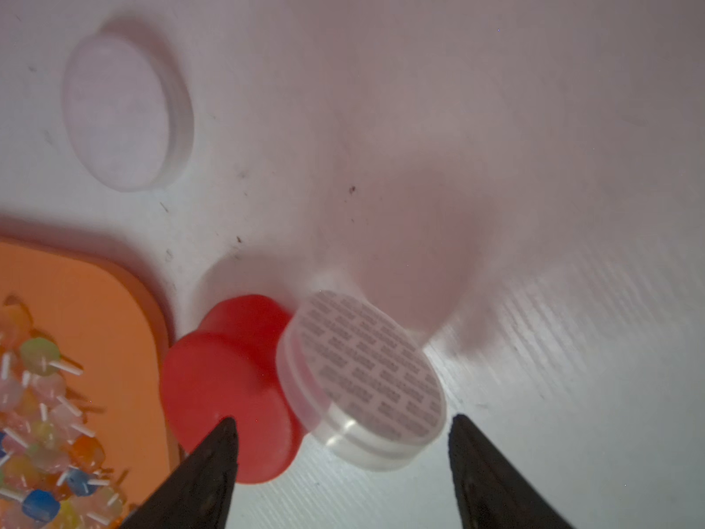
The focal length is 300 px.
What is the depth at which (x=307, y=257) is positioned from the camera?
0.409 feet

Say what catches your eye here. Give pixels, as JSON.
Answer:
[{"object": "clear lid", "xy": [364, 376]}]

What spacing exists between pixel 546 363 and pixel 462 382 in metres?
0.031

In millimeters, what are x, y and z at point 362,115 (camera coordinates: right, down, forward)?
(3, -50, 106)

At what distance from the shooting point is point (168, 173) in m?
0.125

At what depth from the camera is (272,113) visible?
11.4cm

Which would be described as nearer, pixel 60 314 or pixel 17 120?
pixel 17 120

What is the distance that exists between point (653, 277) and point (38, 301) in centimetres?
29.8

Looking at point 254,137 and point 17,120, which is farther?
point 17,120

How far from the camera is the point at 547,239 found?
0.100 metres

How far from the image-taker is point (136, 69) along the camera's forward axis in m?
0.112

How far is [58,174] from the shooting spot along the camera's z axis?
0.151 m

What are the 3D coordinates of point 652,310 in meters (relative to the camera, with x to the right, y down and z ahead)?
(0.096, 0.014, 0.097)

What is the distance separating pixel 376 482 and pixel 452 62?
167 millimetres

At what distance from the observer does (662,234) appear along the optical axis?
0.092 metres

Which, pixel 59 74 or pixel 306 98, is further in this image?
pixel 59 74

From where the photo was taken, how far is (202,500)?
0.235 ft

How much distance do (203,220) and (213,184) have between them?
0.66 inches
